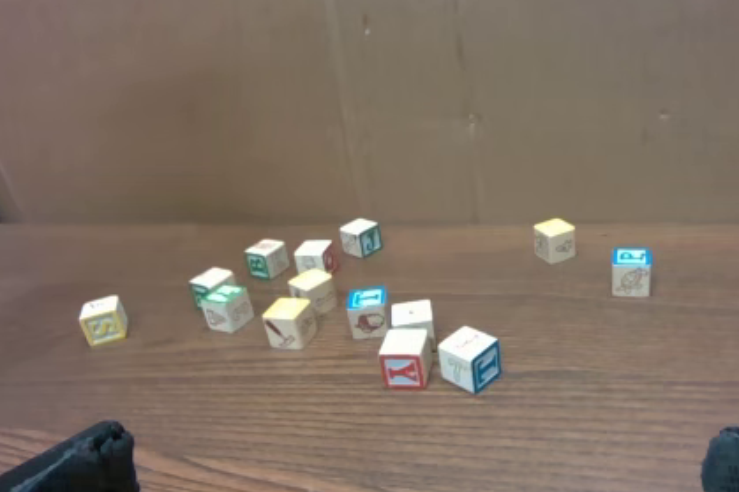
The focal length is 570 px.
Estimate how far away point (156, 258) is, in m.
0.683
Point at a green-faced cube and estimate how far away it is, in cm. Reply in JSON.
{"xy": [267, 256], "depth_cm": 57.4}
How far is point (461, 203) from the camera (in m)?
0.655
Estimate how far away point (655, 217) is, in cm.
59.6
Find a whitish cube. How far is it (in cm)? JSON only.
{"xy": [103, 318], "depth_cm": 50.4}
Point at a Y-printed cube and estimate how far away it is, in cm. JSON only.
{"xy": [470, 346], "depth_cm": 38.7}
